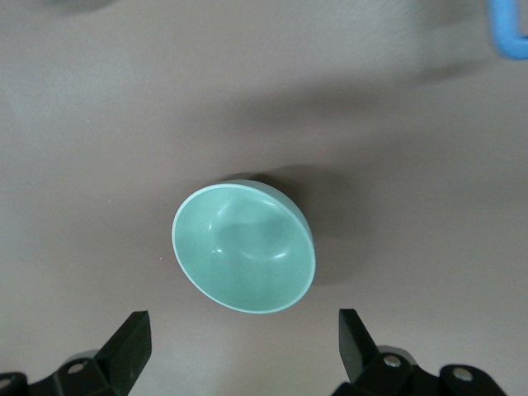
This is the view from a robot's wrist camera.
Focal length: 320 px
### Q: how far are the fingertips from the green bowl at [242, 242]? Answer in a sentence.
Distance from the claw tips to the green bowl is estimated at 17.7 cm.

